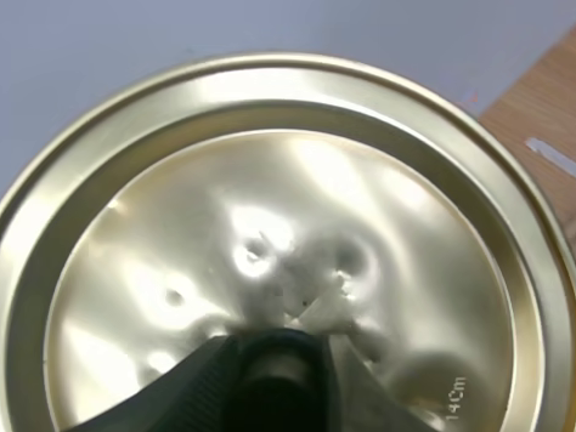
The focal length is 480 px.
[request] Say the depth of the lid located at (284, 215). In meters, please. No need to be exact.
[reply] 0.14 meters
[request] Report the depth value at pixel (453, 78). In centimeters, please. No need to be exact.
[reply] 41 centimeters
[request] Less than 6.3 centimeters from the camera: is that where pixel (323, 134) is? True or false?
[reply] False
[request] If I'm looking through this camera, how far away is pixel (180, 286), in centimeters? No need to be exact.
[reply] 14 centimeters
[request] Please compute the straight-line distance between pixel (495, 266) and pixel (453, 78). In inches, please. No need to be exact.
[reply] 13 inches
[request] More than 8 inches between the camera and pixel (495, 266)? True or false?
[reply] False
